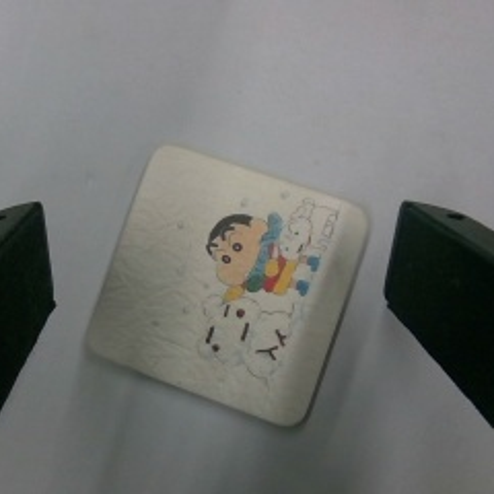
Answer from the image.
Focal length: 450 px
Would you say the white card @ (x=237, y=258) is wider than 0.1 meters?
no
